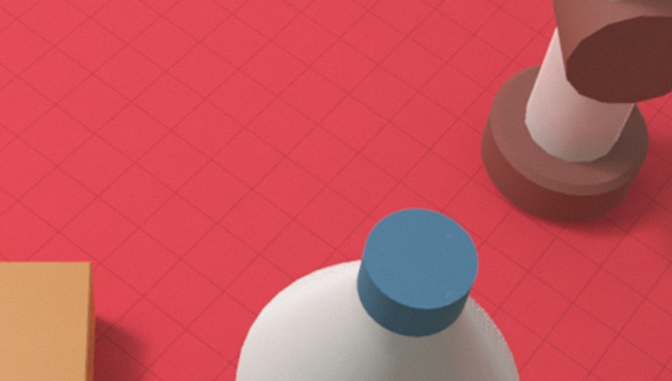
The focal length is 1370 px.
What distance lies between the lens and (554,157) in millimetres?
720

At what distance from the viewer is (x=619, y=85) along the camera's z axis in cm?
64.7

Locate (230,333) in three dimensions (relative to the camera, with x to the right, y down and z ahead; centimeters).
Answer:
(-5.3, 7.1, 68.3)

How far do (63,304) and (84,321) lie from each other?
13 mm

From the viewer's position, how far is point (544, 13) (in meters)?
0.822

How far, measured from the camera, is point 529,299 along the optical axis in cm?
71.2

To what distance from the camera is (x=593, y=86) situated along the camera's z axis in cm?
64.7

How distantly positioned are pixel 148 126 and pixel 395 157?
0.135 metres

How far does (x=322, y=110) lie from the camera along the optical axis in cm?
76.4

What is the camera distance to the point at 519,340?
0.699m

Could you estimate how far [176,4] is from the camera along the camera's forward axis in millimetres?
794

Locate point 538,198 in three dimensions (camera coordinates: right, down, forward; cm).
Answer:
(10.8, 0.4, 72.3)

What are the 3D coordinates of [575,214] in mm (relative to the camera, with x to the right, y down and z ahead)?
(128, 13, 730)

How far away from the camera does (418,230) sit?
35.9 cm
